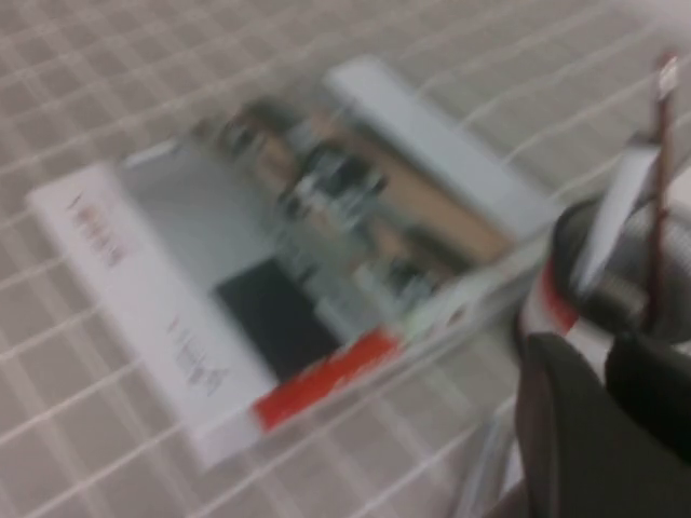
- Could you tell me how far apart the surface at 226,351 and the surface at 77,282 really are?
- The distance from the surface at 226,351 to the surface at 77,282 is 11.4 centimetres.
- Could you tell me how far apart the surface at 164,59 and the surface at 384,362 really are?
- The distance from the surface at 164,59 to the surface at 384,362 is 33.0 centimetres.
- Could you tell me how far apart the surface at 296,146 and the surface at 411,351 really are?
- The distance from the surface at 296,146 to the surface at 411,351 is 17.4 centimetres.
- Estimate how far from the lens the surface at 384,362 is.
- In this image, the depth of the surface at 384,362 is roughly 38.2 centimetres.
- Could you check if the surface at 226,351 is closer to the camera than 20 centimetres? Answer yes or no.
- No.
